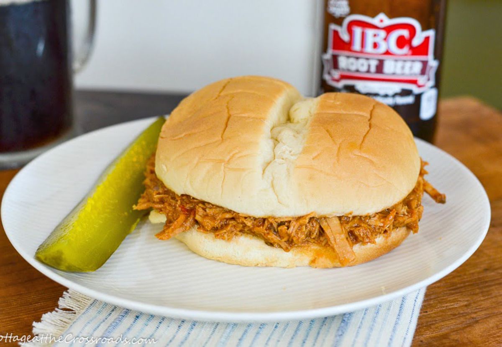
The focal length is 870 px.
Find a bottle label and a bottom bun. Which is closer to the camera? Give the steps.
Bottle label: pixel (381, 57), depth ≈ 44.9 cm
Bottom bun: pixel (276, 255), depth ≈ 34.6 cm
Compare the depths: 34.6 < 44.9
Closer to the camera: bottom bun
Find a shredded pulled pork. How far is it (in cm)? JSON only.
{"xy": [283, 226], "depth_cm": 34.0}
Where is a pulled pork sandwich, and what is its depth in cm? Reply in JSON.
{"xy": [285, 177], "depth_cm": 33.8}
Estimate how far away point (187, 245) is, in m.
0.37
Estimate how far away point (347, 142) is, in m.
0.35
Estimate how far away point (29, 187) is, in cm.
40.3
